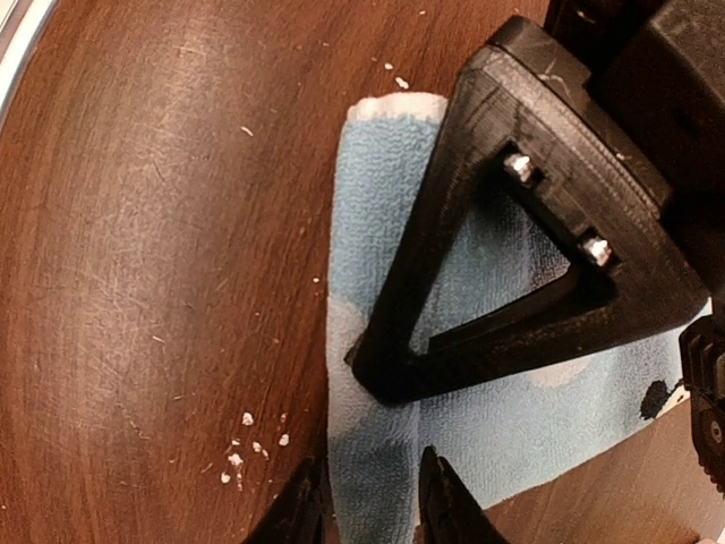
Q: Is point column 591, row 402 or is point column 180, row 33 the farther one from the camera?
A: Point column 591, row 402
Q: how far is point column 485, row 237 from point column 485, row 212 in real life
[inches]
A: Roughly 0.3 inches
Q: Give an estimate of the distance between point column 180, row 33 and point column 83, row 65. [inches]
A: Roughly 1.3 inches
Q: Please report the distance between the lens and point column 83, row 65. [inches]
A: Roughly 3.3 inches
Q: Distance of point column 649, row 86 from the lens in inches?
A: Roughly 1.6 inches
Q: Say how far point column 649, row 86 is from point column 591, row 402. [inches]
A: Roughly 5.0 inches
